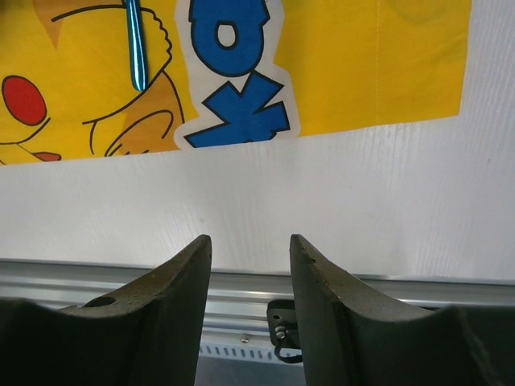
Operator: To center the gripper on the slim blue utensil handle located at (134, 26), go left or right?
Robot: To grasp the slim blue utensil handle located at (134, 26), the jaws have to slide left.
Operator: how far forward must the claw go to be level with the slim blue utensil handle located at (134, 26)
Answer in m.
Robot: The remaining forward travel before the fingers are even with the slim blue utensil handle located at (134, 26) is 0.113 meters.
